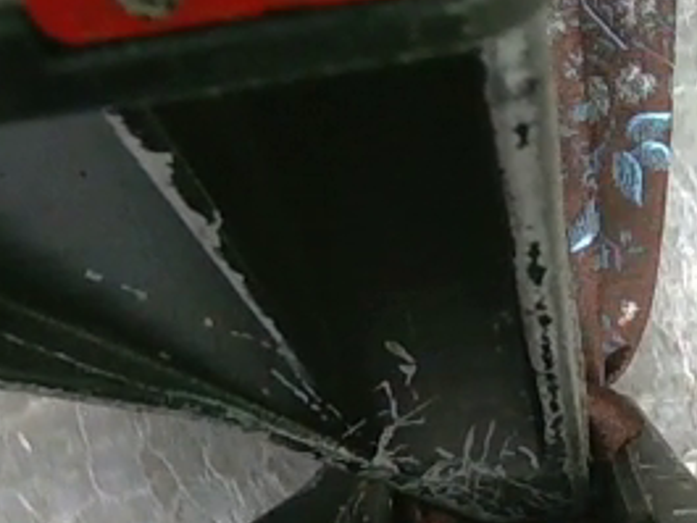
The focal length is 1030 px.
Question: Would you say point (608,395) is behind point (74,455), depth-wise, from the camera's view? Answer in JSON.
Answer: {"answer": false}

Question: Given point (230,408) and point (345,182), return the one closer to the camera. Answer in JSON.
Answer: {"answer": "point (345,182)"}

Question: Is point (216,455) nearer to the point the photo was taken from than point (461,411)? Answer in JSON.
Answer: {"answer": false}

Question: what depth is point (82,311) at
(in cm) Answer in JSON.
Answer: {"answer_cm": 9.1}

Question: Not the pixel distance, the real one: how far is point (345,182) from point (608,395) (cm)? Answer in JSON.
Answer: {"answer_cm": 7.4}

